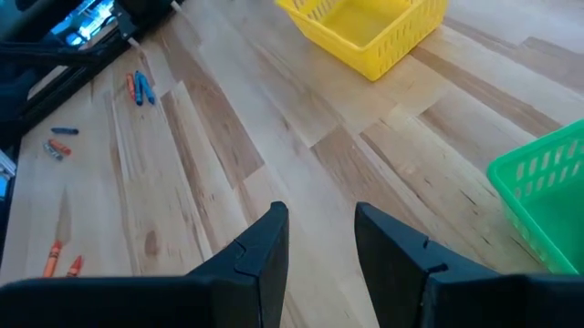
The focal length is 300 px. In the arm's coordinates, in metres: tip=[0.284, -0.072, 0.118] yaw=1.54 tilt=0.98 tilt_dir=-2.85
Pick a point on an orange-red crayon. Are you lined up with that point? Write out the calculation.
Orange-red crayon: at (56, 250)
Going straight down, the gripper lands at: (390, 275)
Gap right in the picture ≈ -0.409 m
Gap up in the picture ≈ 0.056 m
Picture right, in the arm's axes = (cos(yaw), sin(yaw)) = (cos(1.54), sin(1.54)) = (0.031, 1.000)
Picture up, in the arm's axes = (-sin(yaw), cos(yaw)) = (-1.000, 0.031)
Move = gap right × picture right + gap up × picture up = -0.409 × (0.031, 1.000) + 0.056 × (-1.000, 0.031) = (-0.069, -0.407) m
New position = tip + move = (0.284, -0.072) + (-0.069, -0.407) = (0.215, -0.479) m
Length of the move = √((-0.069)² + (-0.407)²) = 0.413 m
Lined up (within 0.02 m)? 0.413 ≥ 0.02, so no
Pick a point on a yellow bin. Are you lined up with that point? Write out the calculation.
Yellow bin: at (368, 31)
Going straight down, the gripper lands at: (390, 275)
Gap right in the picture ≈ 0.016 m (measured in the arm's xy plane; from this camera angle, the point appears left of the landing spot)
Gap up in the picture ≈ 0.252 m
Picture right, in the arm's axes = (cos(yaw), sin(yaw)) = (cos(1.54), sin(1.54)) = (0.031, 1.000)
Picture up, in the arm's axes = (-sin(yaw), cos(yaw)) = (-1.000, 0.031)
Move = gap right × picture right + gap up × picture up = 0.016 × (0.031, 1.000) + 0.252 × (-1.000, 0.031) = (-0.252, 0.024) m
New position = tip + move = (0.284, -0.072) + (-0.252, 0.024) = (0.032, -0.048) m
Length of the move = √((-0.252)² + 0.024²) = 0.253 m
Lined up (within 0.02 m)? 0.253 ≥ 0.02, so no
